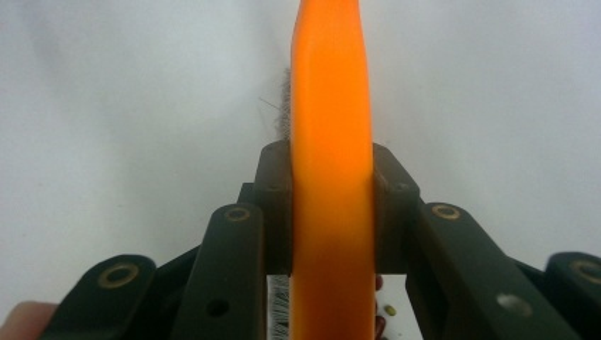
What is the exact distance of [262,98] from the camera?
155 millimetres

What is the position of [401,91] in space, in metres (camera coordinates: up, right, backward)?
(0.039, 0.050, -0.152)

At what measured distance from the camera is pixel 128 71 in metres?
0.161

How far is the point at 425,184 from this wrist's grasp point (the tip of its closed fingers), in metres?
0.060

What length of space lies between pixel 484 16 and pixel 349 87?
124mm

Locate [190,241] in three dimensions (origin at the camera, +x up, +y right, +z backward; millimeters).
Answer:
(-34, -52, -147)

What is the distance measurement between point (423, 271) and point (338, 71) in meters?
0.053

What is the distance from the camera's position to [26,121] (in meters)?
0.160

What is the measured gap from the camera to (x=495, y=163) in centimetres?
14.5

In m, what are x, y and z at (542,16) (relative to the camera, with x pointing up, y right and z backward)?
(0.077, 0.122, -0.154)

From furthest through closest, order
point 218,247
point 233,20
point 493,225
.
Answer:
1. point 233,20
2. point 493,225
3. point 218,247

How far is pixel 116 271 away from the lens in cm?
6.0

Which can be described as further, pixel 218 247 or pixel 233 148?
pixel 233 148

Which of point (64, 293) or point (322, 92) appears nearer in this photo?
point (322, 92)

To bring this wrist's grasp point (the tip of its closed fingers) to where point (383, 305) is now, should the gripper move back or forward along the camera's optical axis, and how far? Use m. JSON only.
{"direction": "forward", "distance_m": 0.027}

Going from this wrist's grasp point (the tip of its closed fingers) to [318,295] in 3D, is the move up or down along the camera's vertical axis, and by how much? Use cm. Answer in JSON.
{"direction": "down", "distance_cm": 2.4}

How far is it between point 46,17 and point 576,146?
11.00 inches

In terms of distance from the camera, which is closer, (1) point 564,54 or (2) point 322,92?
(2) point 322,92

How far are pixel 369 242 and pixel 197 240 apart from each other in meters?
0.097

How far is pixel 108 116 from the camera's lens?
0.158m

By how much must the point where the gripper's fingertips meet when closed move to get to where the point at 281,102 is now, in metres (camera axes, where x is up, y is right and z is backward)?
(0.040, -0.018, -0.042)

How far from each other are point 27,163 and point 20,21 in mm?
79

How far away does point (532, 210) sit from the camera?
141 millimetres

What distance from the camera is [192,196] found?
0.150 meters

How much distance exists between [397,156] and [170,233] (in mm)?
115

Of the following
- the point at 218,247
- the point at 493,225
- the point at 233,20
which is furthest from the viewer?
the point at 233,20

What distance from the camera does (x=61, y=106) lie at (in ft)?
0.524
